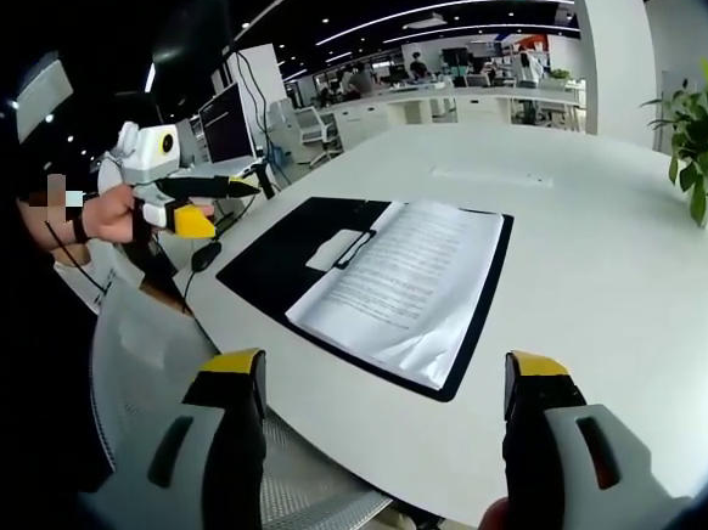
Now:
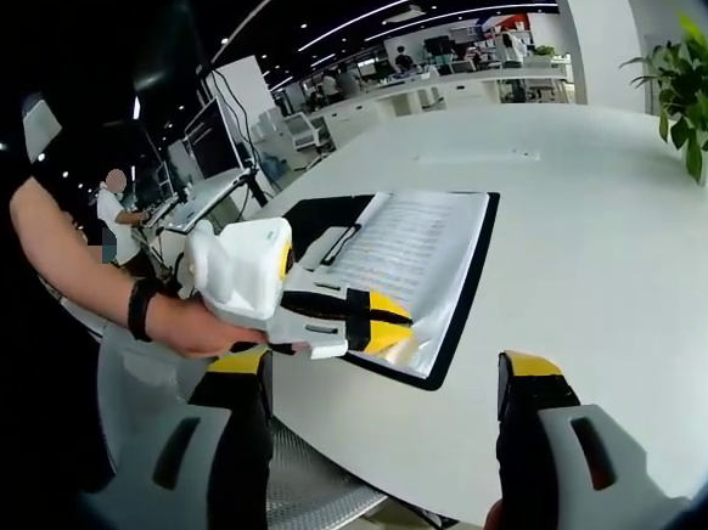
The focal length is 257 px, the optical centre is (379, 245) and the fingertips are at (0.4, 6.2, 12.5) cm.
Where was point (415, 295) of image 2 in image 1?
[430, 305]
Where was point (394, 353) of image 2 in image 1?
[407, 361]
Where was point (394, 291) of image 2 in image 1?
[409, 299]
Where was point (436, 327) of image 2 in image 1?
[450, 341]
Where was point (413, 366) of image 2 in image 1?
[427, 377]
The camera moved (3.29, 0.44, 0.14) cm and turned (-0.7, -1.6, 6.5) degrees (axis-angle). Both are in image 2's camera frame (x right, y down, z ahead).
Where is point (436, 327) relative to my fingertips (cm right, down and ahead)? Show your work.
In image 1: (450, 341)
Lens distortion: too large to triangulate
Estimated depth ~ 22.8 cm
Right of the camera ~ 5.3 cm
Down from the camera ~ 7.7 cm
Offset = (right, down, depth) - fingertips = (5.3, 7.7, 22.8) - (0.4, 6.2, 12.5) = (4.9, 1.5, 10.3) cm
Between the fingers? no
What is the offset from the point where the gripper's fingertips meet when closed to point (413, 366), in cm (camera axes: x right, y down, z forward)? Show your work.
In image 1: (427, 377)
Lens distortion: too large to triangulate
Estimated depth ~ 20.5 cm
Right of the camera ~ 2.9 cm
Down from the camera ~ 10.6 cm
Offset = (right, down, depth) - fingertips = (2.9, 10.6, 20.5) - (0.4, 6.2, 12.5) = (2.5, 4.4, 8.0) cm
Between the fingers? no
